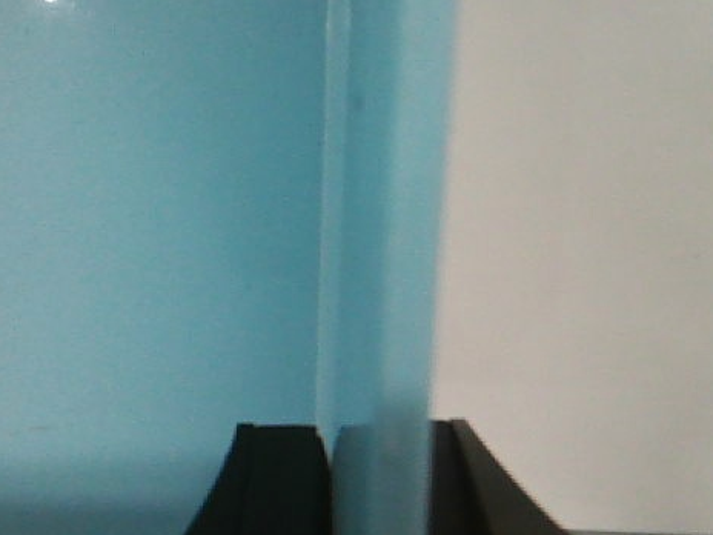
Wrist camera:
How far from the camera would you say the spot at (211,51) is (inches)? From where the picture was taken, the spot at (211,51) is about 7.5 in away.
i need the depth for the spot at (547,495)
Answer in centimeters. In this image, the depth of the spot at (547,495) is roughly 30.4 cm.
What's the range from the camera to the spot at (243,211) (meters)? Relative to the camera, the spot at (243,211) sits at a depth of 0.198 m.
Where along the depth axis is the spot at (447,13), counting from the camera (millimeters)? The spot at (447,13) sits 279 mm from the camera.
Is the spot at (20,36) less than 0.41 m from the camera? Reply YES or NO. YES.
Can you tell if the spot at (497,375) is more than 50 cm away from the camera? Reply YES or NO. NO.
